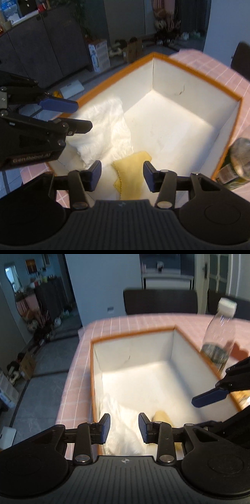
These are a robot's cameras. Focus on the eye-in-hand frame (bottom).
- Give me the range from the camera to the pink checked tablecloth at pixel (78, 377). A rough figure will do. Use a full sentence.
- The pink checked tablecloth at pixel (78, 377) has a depth from the camera of 41 cm.
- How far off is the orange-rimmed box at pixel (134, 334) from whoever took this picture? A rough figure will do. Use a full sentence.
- The orange-rimmed box at pixel (134, 334) lies at roughly 34 cm from the camera.
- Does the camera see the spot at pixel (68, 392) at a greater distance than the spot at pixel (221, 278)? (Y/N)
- N
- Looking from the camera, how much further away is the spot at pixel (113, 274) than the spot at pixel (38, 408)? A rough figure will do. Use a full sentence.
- The range offset of the spot at pixel (113, 274) beyond the spot at pixel (38, 408) is 23 cm.
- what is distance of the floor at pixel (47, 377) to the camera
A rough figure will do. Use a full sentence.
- In camera coordinates, the floor at pixel (47, 377) has a depth of 151 cm.
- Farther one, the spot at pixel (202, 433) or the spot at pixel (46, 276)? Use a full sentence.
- Between the spot at pixel (202, 433) and the spot at pixel (46, 276), the object deeper in the scene is the spot at pixel (46, 276).
